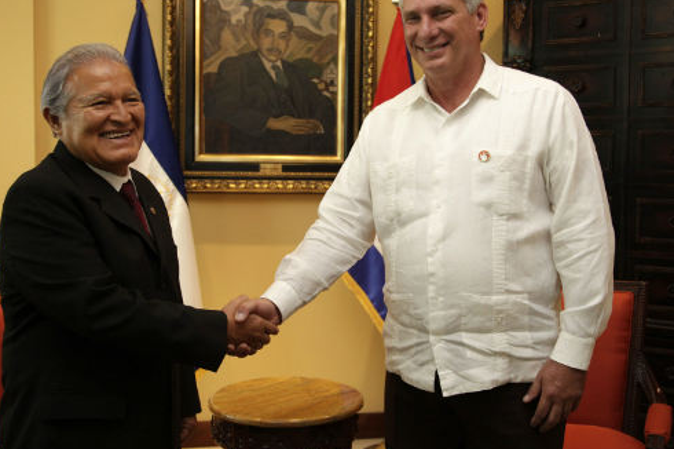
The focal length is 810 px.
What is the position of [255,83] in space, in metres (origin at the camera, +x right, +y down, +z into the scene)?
(-0.43, -0.75, 4.30)

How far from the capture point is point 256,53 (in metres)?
4.29

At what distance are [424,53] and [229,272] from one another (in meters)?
2.53

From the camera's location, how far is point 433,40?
2.07 metres

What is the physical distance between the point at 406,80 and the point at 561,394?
7.75 feet

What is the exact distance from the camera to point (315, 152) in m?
4.38

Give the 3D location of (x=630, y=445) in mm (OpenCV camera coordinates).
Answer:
(991, 744, 2750)

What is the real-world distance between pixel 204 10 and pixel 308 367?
6.57 feet

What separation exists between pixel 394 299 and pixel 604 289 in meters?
0.53

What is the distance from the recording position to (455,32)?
206 cm

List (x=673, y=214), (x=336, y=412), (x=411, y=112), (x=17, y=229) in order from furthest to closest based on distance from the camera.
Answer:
(x=673, y=214), (x=336, y=412), (x=411, y=112), (x=17, y=229)

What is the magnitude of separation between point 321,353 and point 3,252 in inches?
115

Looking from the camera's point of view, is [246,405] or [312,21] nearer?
[246,405]

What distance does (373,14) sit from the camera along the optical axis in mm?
4341

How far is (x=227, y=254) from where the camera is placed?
4390mm

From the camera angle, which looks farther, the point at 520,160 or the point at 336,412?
the point at 336,412

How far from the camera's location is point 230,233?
4389 millimetres

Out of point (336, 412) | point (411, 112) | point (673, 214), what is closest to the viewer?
point (411, 112)

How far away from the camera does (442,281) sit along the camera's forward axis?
6.60ft

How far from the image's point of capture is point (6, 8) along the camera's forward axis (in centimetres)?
400

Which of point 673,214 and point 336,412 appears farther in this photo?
point 673,214

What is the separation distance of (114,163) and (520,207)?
0.97 meters

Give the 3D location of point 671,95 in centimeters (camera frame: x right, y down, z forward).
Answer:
(154, -59, 368)
